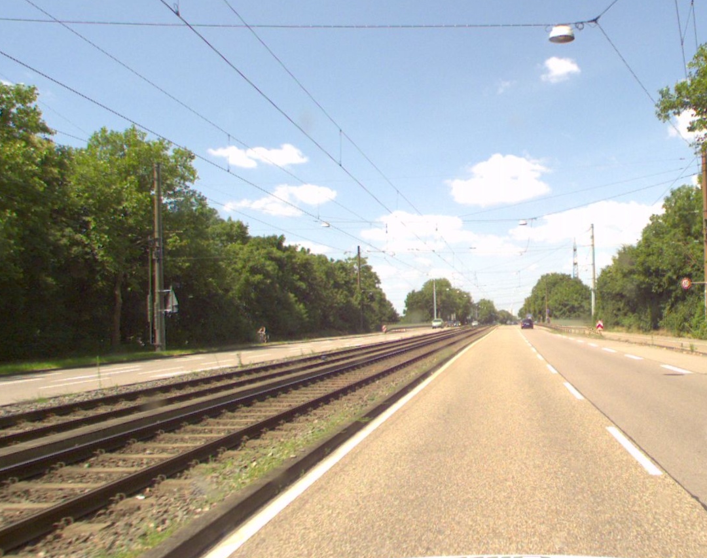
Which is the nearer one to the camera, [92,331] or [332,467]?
[332,467]

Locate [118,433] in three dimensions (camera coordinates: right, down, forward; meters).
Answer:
(-3.19, 2.20, 9.91)

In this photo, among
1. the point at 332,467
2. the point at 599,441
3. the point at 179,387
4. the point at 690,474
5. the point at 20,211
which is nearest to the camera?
the point at 690,474

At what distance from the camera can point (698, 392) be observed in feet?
38.0

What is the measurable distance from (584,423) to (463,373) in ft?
30.5

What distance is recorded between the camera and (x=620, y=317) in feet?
183

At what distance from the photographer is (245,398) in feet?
41.5

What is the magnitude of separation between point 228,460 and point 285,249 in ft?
218

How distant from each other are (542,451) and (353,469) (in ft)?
6.83

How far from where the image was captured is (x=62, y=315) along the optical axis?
44.0 meters

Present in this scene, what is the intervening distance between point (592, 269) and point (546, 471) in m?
69.2

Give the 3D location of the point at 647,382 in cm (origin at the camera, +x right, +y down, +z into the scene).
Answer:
(676, 234, 1343)

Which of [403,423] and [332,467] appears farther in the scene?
[403,423]

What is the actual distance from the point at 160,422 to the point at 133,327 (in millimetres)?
44742

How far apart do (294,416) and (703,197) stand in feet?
112

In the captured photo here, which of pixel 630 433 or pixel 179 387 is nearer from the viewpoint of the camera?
pixel 630 433

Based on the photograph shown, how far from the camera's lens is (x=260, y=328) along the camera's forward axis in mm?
62442

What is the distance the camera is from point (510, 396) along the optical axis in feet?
39.6

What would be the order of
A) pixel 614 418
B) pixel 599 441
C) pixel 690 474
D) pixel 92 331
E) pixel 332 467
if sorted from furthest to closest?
pixel 92 331, pixel 614 418, pixel 599 441, pixel 332 467, pixel 690 474

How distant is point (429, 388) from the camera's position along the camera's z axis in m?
14.0

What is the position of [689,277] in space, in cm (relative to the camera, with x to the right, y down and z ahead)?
(2421, -20, 4170)

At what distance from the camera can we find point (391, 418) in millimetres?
9878

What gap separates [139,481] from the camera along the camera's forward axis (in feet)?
21.1
